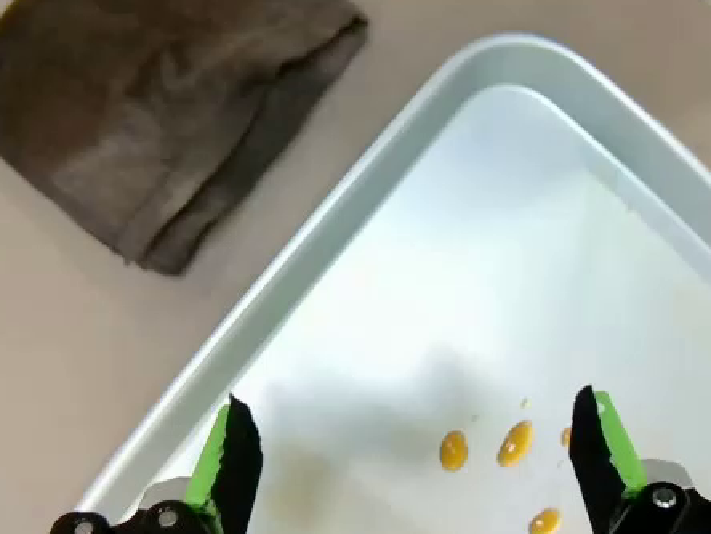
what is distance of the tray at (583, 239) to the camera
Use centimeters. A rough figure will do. 26 cm, roughly.
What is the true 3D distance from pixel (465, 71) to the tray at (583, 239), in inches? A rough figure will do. I get 4 in.
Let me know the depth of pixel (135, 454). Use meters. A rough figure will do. 0.21 m, roughly.
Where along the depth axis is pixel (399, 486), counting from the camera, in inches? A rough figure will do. It's about 10 in away.
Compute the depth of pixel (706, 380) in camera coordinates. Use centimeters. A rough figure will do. I'd estimate 26 cm.
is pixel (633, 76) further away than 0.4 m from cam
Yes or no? no
